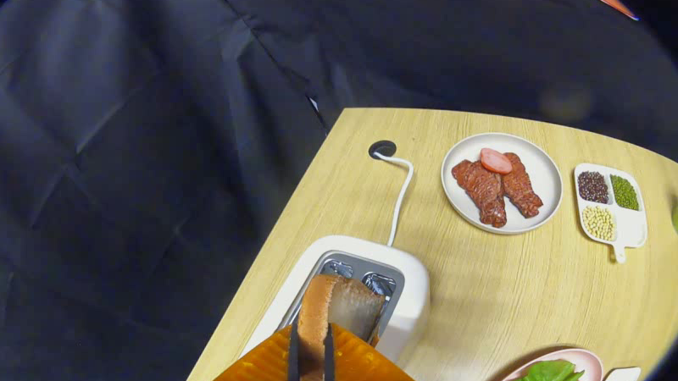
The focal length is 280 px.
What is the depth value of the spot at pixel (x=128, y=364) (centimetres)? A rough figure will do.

51

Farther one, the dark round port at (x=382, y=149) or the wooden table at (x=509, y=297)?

dark round port

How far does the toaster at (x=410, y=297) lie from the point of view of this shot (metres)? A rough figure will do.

0.20

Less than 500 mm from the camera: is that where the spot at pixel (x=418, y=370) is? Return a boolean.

true

